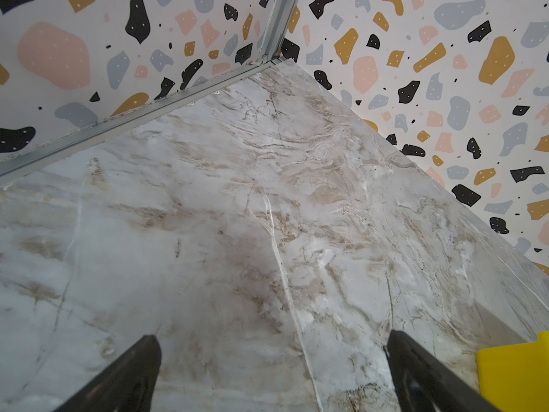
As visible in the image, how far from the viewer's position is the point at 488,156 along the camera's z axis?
1.497ft

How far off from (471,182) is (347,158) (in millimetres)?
318

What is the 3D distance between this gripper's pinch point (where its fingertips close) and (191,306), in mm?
113

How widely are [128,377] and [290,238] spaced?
7.71 inches

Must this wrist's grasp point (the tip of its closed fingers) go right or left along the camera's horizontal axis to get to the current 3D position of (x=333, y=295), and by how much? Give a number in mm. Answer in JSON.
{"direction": "right", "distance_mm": 62}

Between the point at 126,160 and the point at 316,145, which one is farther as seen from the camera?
the point at 316,145

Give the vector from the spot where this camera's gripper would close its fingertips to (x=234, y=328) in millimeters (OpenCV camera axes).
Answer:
(-32, 39, 94)

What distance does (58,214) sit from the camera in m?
0.178

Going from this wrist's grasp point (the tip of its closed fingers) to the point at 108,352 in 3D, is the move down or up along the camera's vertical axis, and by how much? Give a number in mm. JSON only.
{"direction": "down", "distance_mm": 36}

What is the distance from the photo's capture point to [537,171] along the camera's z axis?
17.09 inches

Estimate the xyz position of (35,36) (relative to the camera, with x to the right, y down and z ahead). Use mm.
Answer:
(-198, -131, 197)

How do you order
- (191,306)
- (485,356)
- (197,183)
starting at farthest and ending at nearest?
(485,356), (197,183), (191,306)

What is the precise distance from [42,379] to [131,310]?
5.3 centimetres

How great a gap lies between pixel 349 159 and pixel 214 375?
1.098 feet

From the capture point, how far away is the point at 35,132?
0.769 ft

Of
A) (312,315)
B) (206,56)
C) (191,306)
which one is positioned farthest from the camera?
(206,56)

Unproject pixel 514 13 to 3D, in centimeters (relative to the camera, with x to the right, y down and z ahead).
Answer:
(35.6, -26.6, 35.2)

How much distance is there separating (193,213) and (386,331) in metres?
0.234

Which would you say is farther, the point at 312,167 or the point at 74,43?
the point at 312,167

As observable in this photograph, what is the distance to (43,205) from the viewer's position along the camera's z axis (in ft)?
0.582

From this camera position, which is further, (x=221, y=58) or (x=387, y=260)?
(x=221, y=58)

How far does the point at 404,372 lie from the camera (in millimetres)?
80

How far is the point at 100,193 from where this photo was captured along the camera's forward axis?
19.9 cm

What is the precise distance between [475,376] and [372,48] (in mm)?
504

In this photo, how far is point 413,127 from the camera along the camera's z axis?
48.7cm

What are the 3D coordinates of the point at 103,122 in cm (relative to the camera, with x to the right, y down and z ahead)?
(-21.1, -9.6, 28.9)

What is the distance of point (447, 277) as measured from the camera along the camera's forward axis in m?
0.335
